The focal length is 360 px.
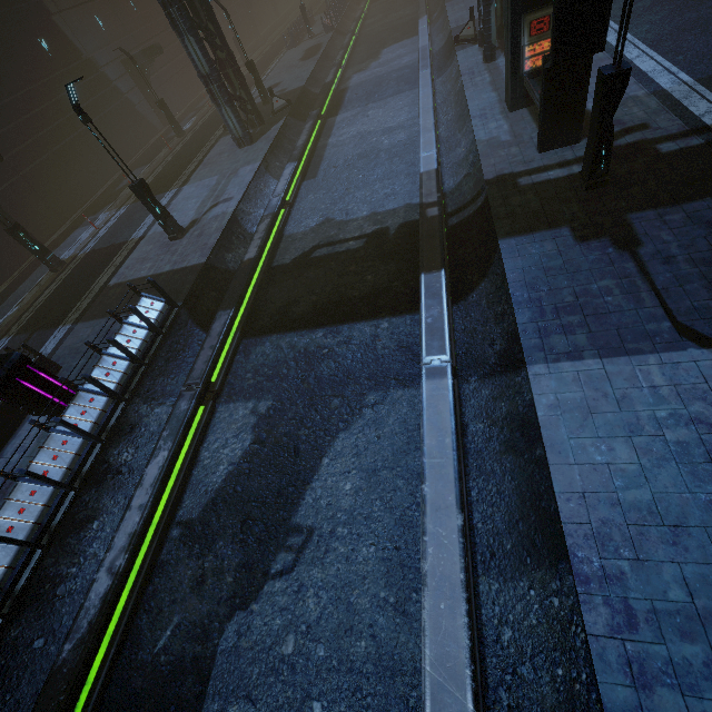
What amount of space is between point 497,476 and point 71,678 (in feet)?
27.0

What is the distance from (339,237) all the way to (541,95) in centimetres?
727

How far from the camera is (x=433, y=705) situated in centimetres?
456

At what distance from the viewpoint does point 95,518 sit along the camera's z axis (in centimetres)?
834

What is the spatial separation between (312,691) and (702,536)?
19.6ft

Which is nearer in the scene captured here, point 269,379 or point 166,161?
point 269,379

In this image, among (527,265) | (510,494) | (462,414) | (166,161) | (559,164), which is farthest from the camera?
(166,161)

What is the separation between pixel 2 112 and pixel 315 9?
45.8 metres

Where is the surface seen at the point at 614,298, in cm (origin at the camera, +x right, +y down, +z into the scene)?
(500, -111, 689)

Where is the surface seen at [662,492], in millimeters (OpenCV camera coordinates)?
(4174, 1856, 4848)

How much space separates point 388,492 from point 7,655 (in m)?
7.85

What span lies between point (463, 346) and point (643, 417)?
3783 mm

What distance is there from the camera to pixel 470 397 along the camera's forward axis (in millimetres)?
7691

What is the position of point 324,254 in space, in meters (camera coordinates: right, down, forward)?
(-1.17, -3.74, 13.09)

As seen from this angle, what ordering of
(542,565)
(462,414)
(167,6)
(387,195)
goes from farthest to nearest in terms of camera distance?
(167,6)
(387,195)
(462,414)
(542,565)

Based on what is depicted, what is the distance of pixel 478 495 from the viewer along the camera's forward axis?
255 inches

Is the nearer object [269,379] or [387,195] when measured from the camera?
[269,379]

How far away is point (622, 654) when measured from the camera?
4070 mm

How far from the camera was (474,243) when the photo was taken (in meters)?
10.2

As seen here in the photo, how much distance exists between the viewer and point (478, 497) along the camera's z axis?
21.2 feet

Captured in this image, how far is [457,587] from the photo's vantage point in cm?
522

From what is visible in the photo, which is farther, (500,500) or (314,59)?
(314,59)

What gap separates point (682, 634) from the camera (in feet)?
13.2
